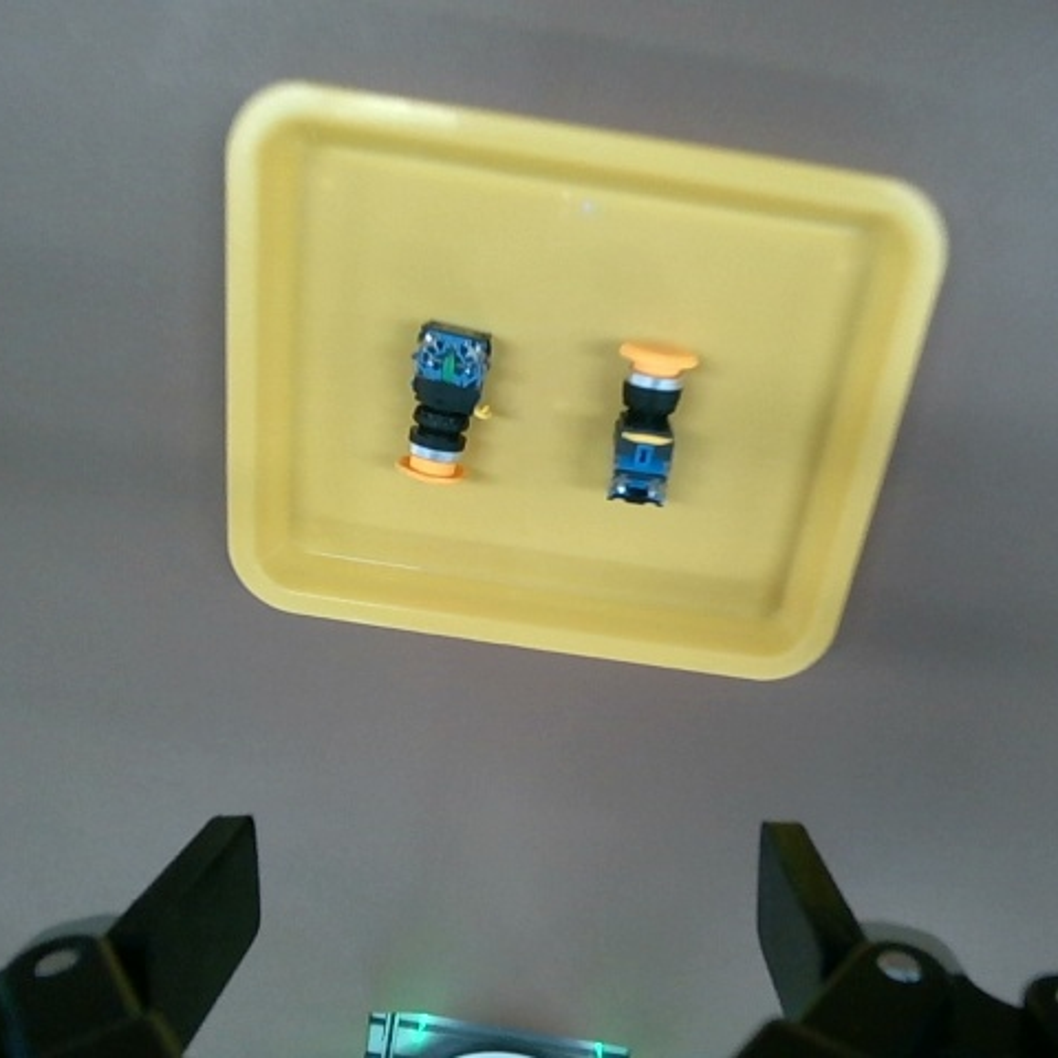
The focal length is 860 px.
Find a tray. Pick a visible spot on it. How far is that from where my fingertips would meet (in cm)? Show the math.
Where the fingertips would meet: at (518, 842), depth ≈ 16.4 cm
Tray: at (384, 214), depth ≈ 41.9 cm
Forward = object depth - fingertip depth = 41.9 - 16.4 = 25.5 cm
Right of the fingertips ≈ -8.3 cm
Down from the fingertips ≈ -21.6 cm
Distance = √(forward² + right² + down²) = √(25.5² + (-8.3)² + (-21.6)²) = 34.4 cm
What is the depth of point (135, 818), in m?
0.566
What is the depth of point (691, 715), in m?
0.523
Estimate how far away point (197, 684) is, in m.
0.524
